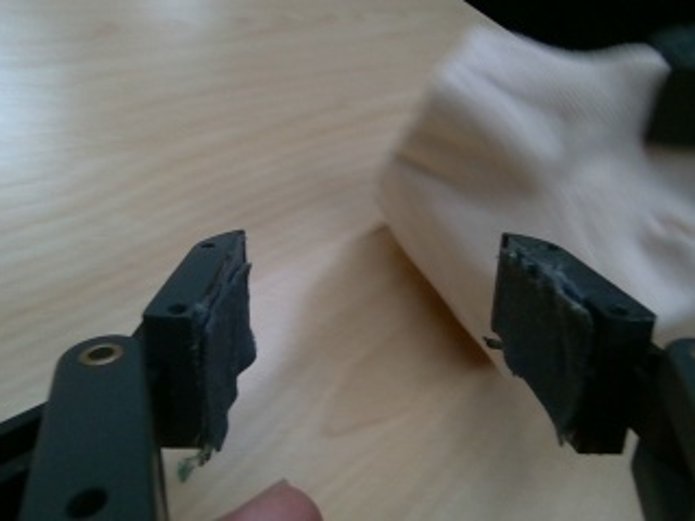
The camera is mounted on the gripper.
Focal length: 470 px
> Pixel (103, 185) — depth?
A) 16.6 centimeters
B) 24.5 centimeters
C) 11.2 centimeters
A)
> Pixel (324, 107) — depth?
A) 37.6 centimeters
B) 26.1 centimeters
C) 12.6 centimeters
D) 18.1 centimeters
B)
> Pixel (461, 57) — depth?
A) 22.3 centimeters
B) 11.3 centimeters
B)
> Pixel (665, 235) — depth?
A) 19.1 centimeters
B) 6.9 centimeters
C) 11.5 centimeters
C)
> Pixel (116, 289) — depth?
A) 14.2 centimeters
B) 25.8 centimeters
A)
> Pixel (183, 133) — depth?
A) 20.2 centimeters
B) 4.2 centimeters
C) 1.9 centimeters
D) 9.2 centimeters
A)
